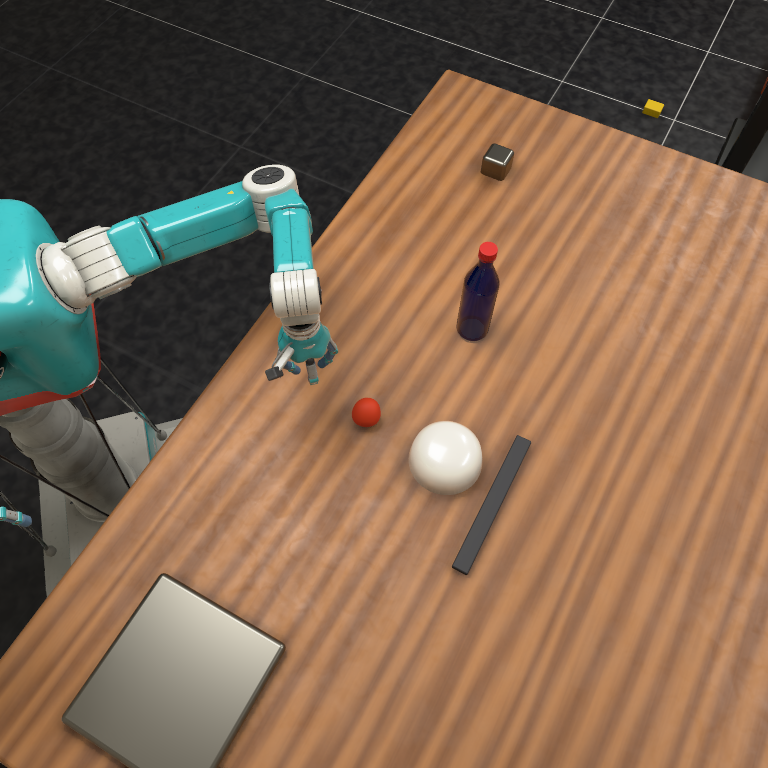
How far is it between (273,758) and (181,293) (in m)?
1.793

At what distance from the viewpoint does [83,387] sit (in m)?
1.269

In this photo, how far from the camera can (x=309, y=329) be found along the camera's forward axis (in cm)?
109.7

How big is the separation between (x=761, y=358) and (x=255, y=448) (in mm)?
1011

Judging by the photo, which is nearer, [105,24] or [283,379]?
[283,379]

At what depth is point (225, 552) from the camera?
1.224 m

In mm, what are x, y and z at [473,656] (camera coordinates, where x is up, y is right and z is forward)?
(-439, 144, 1145)

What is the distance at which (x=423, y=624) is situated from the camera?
116.8 centimetres

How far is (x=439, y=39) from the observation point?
3213mm

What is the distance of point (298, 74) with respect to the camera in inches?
121.84

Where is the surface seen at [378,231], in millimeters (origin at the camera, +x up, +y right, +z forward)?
(337, -12, 1571)

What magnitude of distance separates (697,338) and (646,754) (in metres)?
0.784

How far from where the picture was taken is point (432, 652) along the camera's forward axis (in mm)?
1147

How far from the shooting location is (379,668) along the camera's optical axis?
1135 millimetres

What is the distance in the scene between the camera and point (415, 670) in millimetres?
1134

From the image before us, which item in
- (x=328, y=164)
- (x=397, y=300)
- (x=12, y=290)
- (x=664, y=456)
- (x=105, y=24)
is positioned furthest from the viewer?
(x=105, y=24)

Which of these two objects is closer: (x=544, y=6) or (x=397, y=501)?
(x=397, y=501)

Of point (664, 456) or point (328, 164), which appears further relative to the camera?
point (328, 164)

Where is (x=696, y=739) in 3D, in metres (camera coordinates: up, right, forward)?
(-0.545, 0.479, 1.088)

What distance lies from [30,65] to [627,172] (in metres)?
2.725

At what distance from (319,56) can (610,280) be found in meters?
2.194

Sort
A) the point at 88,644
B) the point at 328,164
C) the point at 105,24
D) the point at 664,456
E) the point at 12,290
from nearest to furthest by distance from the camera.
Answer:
the point at 12,290
the point at 88,644
the point at 664,456
the point at 328,164
the point at 105,24

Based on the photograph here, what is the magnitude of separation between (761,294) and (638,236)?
0.917ft
